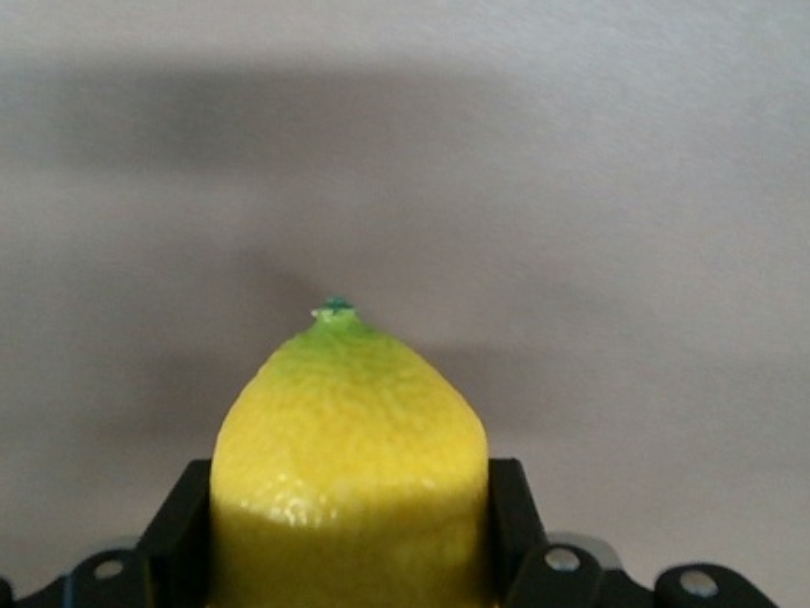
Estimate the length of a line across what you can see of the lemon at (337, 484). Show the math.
Actual size ≈ 5.2 cm
Edges: (212, 484), (487, 484)
Apparent size = 487 − 212 = 275 px
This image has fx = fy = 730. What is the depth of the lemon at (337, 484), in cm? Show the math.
Depth = focal length × actual size / apparent size = 730 × 5.2 / 275 = 13.8 cm
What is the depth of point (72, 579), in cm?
11.0
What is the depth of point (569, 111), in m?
0.208
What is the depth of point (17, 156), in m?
0.217
